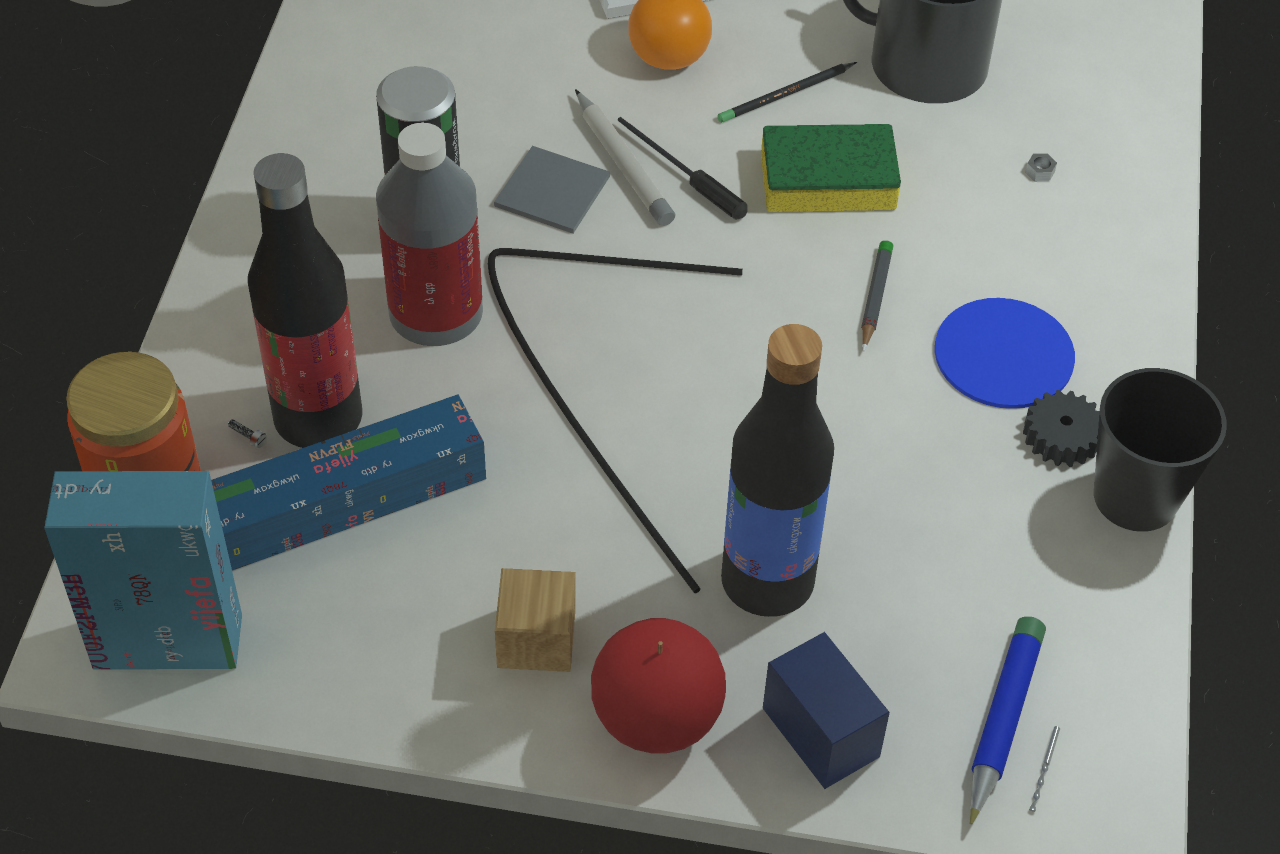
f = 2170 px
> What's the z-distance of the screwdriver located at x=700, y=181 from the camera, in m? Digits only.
1.58
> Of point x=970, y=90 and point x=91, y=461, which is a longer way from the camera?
point x=970, y=90
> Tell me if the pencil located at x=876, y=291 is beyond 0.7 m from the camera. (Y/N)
Y
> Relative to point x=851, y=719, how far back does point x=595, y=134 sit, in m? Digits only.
0.36
